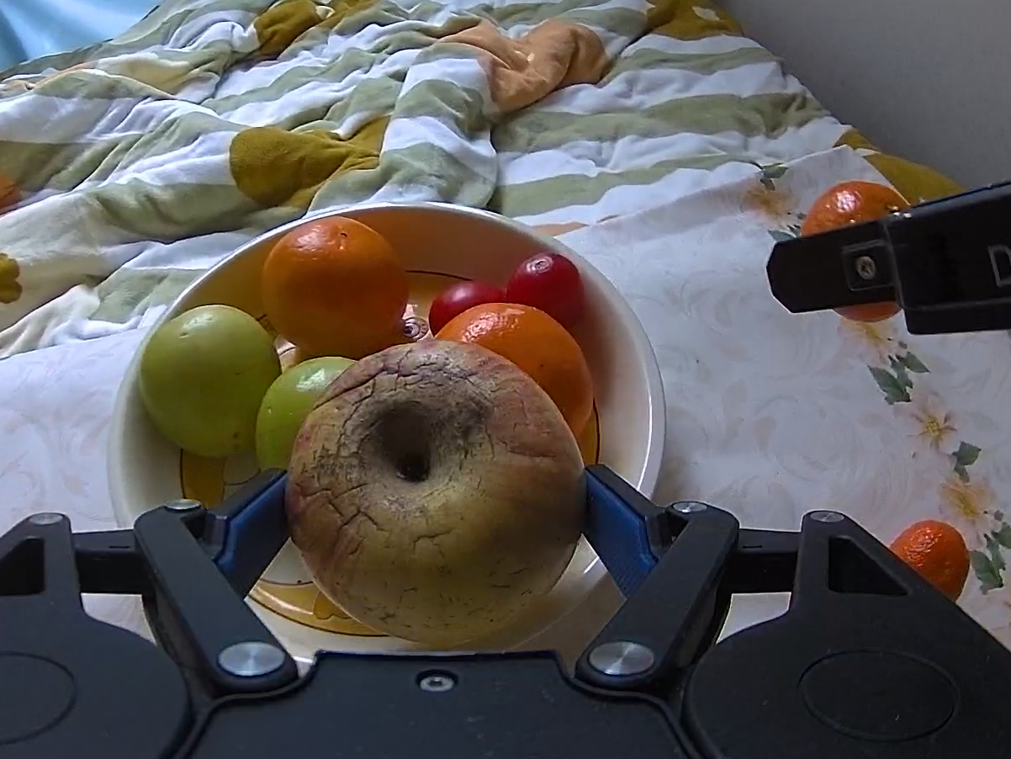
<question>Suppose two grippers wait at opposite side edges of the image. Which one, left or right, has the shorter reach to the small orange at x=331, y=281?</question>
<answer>left</answer>
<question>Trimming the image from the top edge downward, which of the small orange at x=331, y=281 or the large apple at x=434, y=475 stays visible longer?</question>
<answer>the large apple</answer>
